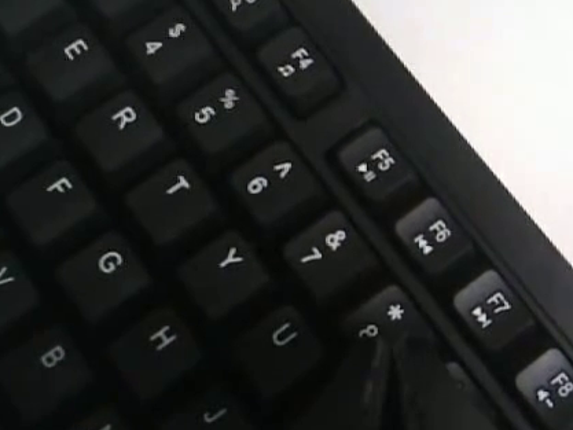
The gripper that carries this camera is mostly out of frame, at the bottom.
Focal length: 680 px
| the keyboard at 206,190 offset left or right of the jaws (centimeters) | left: 3.7 |
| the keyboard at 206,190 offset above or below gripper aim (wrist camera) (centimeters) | up: 3.3 |
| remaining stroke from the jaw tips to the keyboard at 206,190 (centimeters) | 3.3 |
